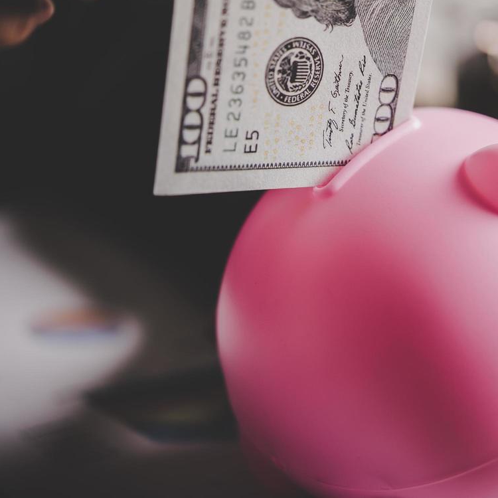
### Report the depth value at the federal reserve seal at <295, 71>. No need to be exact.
approximately 9 in

